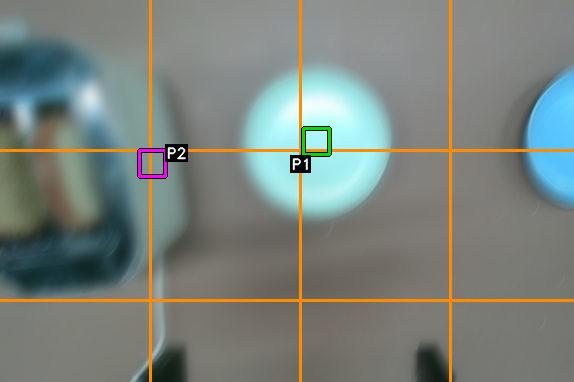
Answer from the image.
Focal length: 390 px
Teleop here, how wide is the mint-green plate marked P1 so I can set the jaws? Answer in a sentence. The real-world width of the mint-green plate marked P1 is close to 7.8 inches.
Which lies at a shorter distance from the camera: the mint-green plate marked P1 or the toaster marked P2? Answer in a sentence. Of the two, the mint-green plate marked P1 and the toaster marked P2, the one nearest the camera is the toaster.
